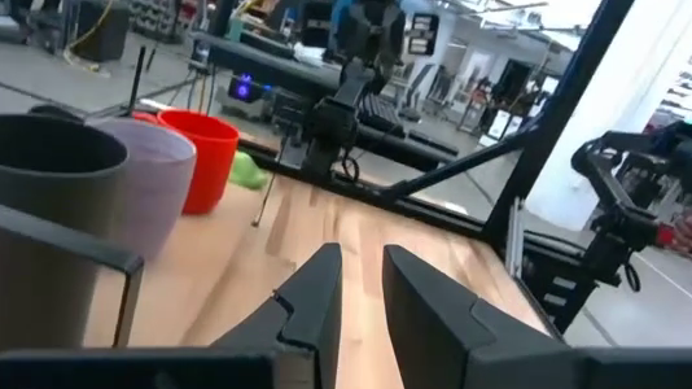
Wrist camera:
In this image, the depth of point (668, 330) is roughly 2.90 meters.
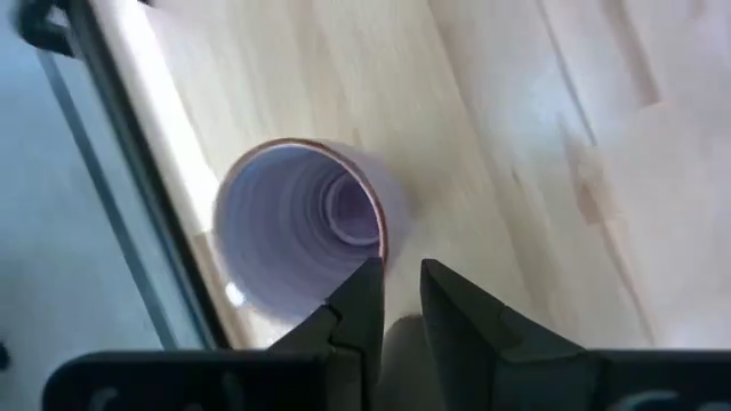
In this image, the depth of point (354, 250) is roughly 0.26 meters.
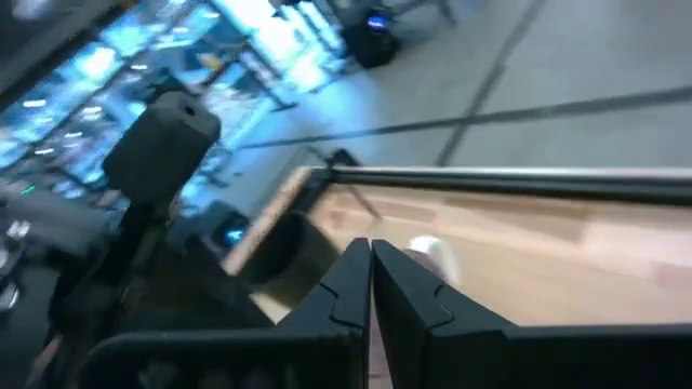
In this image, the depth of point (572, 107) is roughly 1.63 meters.
